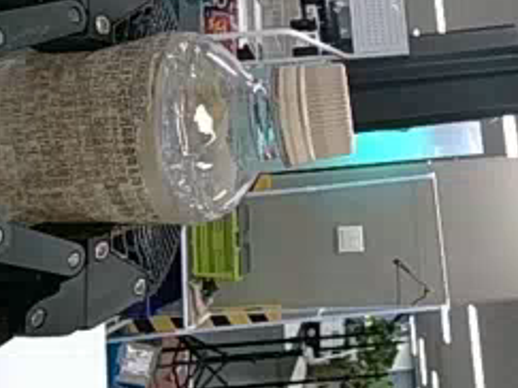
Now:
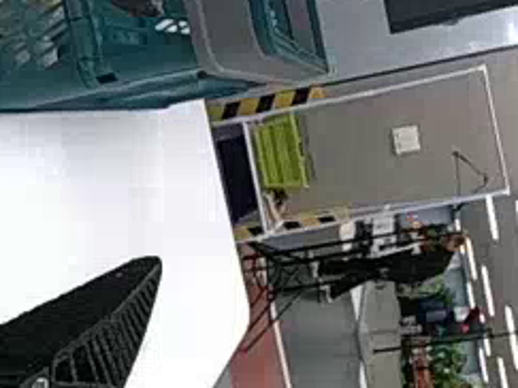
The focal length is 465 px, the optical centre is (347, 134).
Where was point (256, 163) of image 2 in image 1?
[188, 247]
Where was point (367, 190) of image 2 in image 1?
[304, 290]
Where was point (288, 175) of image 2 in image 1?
[220, 265]
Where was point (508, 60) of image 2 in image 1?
[460, 170]
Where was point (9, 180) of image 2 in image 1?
out of view
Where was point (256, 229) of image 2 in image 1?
[179, 321]
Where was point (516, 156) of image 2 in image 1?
[461, 268]
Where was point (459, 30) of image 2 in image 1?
[413, 135]
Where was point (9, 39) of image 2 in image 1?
out of view
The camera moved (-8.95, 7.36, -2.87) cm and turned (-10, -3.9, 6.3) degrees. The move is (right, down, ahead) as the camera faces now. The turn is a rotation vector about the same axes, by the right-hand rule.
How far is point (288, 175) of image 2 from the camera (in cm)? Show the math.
Match in image 1: (220, 265)
Lens distortion: small
Corrected for the turn = (220, 265) rotated by (10, 3.9, -6.3) degrees = (267, 190)
Shift in x = 267 − 288 = -21 px
Pixels from centre = 267 − 347 = -80 px
Depth = (focal length × move right − pixels from centre × move ahead) / shift = (465 × (-8.95) − (-80) × (-2.87)) / (-21) = (-4161.75 − 229.6) / (-21) = -4391.35 / (-21) = 209.1 cm
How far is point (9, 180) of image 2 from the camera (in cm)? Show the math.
Match in image 1: out of view, so can't triangulate
Estimated depth ≈ 38.8 cm
